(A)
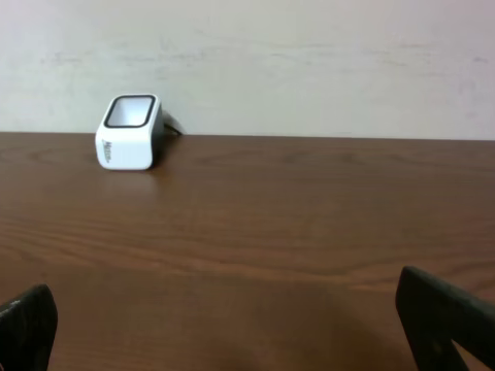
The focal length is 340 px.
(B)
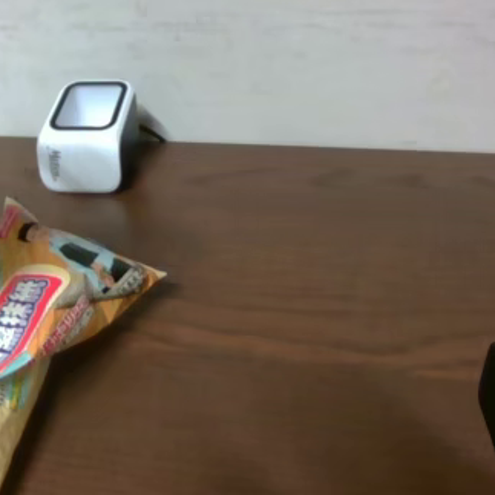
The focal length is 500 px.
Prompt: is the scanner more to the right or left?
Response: left

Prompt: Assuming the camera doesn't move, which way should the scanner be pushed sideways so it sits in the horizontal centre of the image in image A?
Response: right

